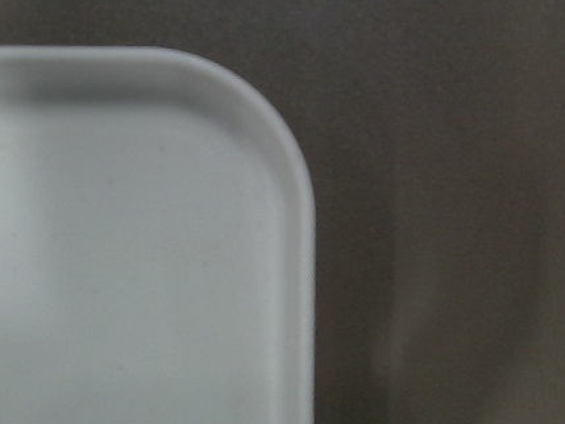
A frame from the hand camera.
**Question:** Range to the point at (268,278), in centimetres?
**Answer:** ~15 centimetres.

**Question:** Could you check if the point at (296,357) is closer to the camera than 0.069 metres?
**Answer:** No.

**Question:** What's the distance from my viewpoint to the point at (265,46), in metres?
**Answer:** ~0.14 metres.

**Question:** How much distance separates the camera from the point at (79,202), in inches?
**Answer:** ~6 inches.

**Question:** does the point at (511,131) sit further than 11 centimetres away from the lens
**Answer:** Yes.

